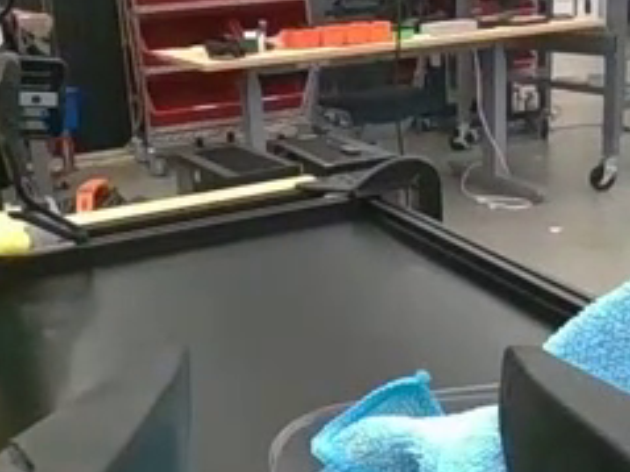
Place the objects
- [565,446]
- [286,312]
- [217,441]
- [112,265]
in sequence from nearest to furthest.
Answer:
[565,446], [217,441], [286,312], [112,265]

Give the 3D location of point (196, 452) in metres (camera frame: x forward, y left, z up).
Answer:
(0.452, 0.064, -0.115)

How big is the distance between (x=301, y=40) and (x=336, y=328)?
119.85 inches

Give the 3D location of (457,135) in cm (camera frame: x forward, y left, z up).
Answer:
(444.1, -72.5, 51.5)

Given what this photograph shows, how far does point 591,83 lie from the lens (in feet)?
13.295

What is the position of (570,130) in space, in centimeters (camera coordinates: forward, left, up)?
(501.6, -146.9, 61.0)

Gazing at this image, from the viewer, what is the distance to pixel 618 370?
18.8 cm

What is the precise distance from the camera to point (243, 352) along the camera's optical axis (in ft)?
1.862

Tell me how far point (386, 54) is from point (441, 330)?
2.933 meters

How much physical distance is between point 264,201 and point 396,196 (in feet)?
0.435

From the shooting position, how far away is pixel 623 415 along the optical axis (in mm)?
86

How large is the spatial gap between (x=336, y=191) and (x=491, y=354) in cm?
35.0

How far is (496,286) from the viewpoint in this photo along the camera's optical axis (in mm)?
653

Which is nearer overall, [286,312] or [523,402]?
[523,402]

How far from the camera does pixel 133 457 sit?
0.077 m

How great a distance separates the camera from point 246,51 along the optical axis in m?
3.429

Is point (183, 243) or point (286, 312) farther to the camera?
point (183, 243)

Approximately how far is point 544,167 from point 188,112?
6.374 ft

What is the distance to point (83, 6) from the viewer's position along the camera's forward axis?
4744mm

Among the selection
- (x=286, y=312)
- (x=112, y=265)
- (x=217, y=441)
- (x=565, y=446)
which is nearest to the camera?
(x=565, y=446)

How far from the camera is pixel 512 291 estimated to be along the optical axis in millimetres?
633

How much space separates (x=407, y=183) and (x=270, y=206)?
139mm
